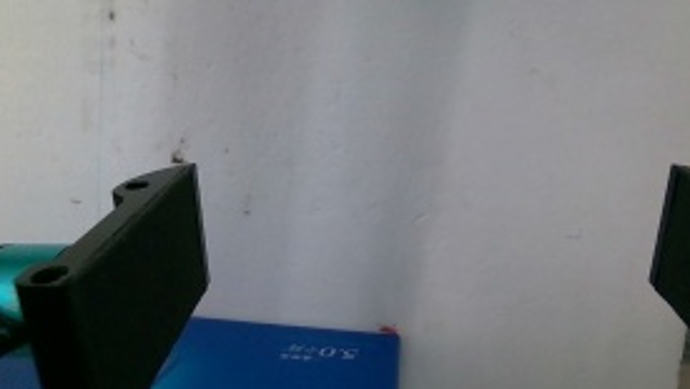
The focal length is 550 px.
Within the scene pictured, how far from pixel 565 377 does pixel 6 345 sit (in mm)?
259

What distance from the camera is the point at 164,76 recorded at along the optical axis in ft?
0.885

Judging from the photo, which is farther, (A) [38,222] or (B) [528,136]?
(A) [38,222]

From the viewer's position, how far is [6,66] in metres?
0.278

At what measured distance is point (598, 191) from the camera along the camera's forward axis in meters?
0.254

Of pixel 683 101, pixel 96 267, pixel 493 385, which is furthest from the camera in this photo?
pixel 493 385

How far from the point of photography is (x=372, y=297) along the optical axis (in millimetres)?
273

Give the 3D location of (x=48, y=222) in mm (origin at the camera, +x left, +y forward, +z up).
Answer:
(150, 286, -14)

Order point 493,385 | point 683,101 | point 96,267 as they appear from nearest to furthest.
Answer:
1. point 96,267
2. point 683,101
3. point 493,385

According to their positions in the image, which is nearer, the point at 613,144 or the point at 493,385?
the point at 613,144

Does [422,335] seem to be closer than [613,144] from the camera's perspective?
No

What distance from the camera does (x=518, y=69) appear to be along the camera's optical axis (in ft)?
0.822

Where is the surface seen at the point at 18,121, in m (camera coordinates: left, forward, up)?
(0.162, 0.281, 0.037)

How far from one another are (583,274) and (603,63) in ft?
0.334

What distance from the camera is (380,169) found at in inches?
10.40

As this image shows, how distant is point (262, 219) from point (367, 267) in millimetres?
57

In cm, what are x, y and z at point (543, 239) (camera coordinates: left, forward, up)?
(-9.7, 26.0, -2.2)

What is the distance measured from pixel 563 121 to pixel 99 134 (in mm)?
227

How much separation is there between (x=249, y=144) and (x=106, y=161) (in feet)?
0.240

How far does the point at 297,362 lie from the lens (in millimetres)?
237

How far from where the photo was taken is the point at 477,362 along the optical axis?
10.69 inches

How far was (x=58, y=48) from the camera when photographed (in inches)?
10.78

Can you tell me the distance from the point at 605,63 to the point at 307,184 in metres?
0.153
